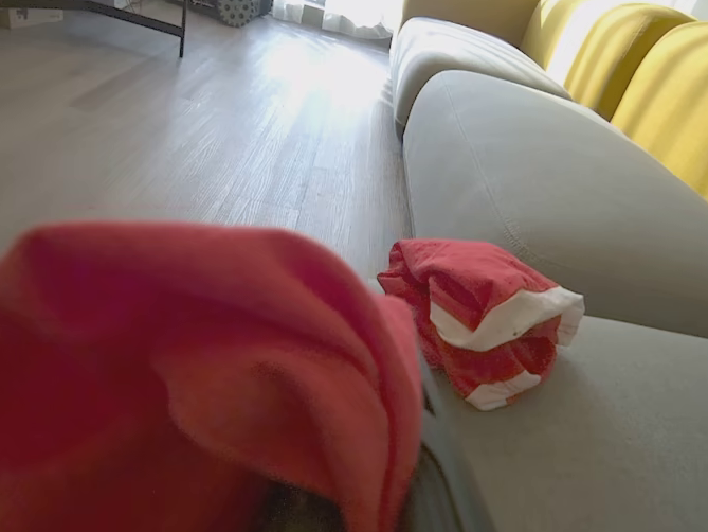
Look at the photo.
Of the two, the point at x=174, y=19 and the point at x=403, y=95, which is closest to the camera?
=> point at x=403, y=95
Which is closest to the camera between the point at x=573, y=111 and the point at x=516, y=191?
=> point at x=516, y=191
How far apart, point to point, are the point at x=573, y=111 and the point at x=174, y=19? (Unit: m) Digits only.
=> 2.26
what is distance of the point at x=661, y=75 to the camera
(Unit: m) Digits only.
=> 1.36
Find the depth of the point at x=96, y=4. (Unit: m) Digits only.
=> 2.19
